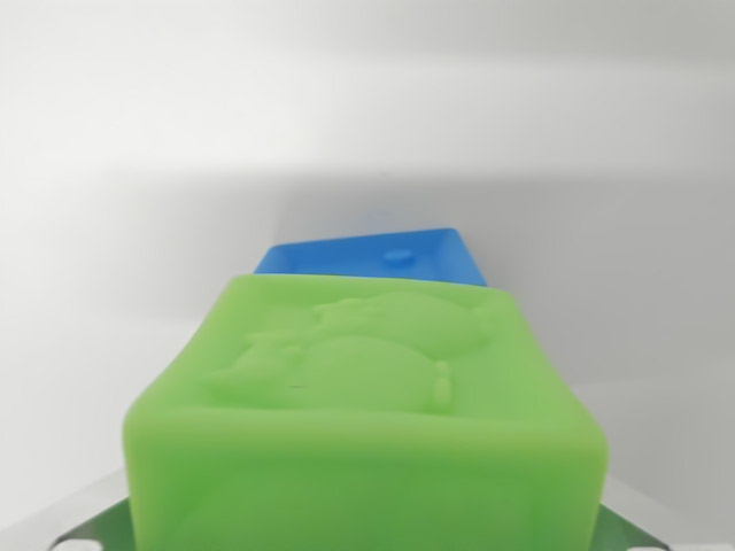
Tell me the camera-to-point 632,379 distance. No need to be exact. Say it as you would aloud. eighteen centimetres
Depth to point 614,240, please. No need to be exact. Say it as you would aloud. seventeen centimetres
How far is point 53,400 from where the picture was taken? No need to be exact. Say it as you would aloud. eighteen centimetres
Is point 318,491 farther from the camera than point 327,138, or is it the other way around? point 327,138
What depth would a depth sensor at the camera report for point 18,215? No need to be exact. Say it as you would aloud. seventeen centimetres
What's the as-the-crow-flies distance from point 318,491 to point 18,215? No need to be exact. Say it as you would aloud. fourteen centimetres
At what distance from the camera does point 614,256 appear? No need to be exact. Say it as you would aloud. seventeen centimetres
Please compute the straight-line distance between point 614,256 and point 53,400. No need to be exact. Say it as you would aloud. eighteen centimetres
